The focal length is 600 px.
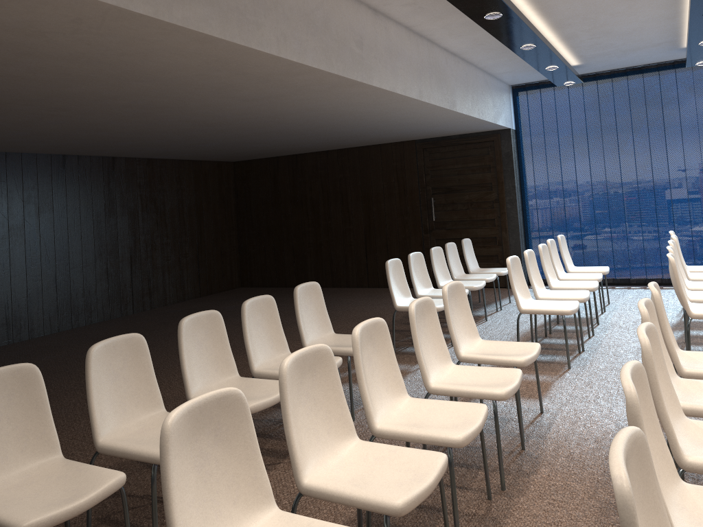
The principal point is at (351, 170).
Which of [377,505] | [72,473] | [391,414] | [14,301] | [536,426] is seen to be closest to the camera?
[377,505]

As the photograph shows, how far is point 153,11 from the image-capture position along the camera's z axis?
297cm

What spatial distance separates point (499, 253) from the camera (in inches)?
369

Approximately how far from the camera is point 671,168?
27.6 ft

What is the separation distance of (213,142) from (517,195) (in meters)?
4.67

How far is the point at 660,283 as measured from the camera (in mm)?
8567

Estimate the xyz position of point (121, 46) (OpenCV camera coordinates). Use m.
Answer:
(-1.31, -0.71, 3.42)

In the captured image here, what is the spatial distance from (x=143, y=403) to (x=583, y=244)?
7433 mm

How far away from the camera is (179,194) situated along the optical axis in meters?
10.5

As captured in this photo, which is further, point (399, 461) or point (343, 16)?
point (343, 16)

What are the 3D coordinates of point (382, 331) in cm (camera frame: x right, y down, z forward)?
(15, 82, 305)

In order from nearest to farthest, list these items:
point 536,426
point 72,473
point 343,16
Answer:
point 72,473 < point 536,426 < point 343,16

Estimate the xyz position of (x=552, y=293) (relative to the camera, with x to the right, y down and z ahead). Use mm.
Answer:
(1971, 1205, 5904)

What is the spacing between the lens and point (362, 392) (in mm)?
2728

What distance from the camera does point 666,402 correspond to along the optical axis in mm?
2478

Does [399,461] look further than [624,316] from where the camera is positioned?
No

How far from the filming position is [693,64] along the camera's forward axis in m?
7.58

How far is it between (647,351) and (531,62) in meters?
5.01

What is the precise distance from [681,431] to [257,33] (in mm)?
2981

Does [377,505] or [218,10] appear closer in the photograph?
[377,505]

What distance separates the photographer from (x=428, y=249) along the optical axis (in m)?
9.89

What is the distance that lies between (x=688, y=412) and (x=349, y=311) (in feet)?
19.3

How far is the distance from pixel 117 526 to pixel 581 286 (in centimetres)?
474
